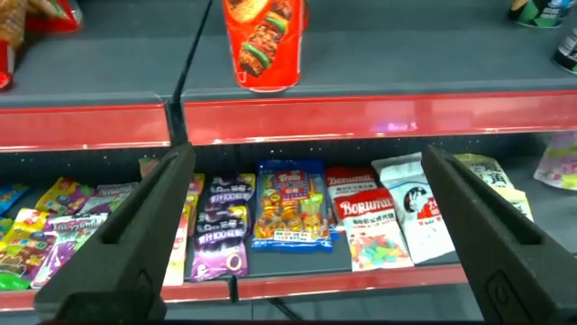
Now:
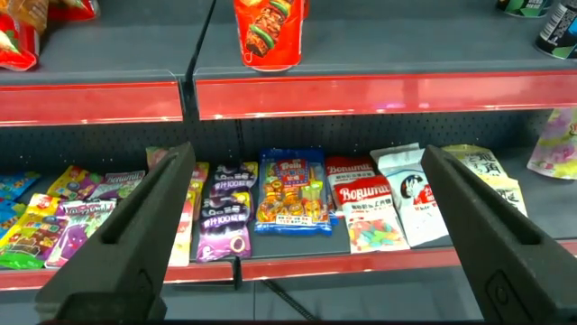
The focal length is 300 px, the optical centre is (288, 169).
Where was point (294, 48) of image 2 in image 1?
[292, 67]
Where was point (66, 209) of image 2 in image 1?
[54, 225]
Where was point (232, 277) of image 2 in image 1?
[228, 297]
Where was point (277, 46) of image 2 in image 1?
[273, 65]
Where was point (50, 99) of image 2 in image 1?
[22, 124]
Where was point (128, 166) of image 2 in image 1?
[121, 177]
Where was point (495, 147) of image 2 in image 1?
[500, 156]
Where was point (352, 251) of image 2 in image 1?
[354, 268]
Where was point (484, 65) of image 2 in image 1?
[500, 85]
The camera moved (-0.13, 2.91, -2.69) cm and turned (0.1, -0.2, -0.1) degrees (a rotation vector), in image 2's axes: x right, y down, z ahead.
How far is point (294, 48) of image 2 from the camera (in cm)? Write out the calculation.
Match in image 1: (292, 67)
Lens distortion: small
With the camera's turn undone = (292, 67) rotated by (-0.1, 0.2, 0.1) degrees = (293, 68)
Shift in y = 68 - 48 = 20 px
Pixels from centre = 68 - 169 = -101 px
Depth = (focal length * move down - pixels from centre * move ahead) / shift = (300 * 2.91 - (-101) * (-2.69)) / 20 = (873 - 271.69) / 20 = 601.31 / 20 = 30.1 cm
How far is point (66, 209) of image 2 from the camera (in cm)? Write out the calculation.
Match in image 1: (54, 225)
Lens distortion: small
With the camera's turn undone = (54, 225) rotated by (-0.1, 0.2, 0.1) degrees = (56, 225)
Shift in y = 225 - 209 = 16 px
Pixels from centre = 225 - 169 = 56 px
Depth = (focal length * move down - pixels from centre * move ahead) / shift = (300 * 2.91 - 56 * (-2.69)) / 16 = (873 - (-150.64)) / 16 = 1023.64 / 16 = 64.0 cm
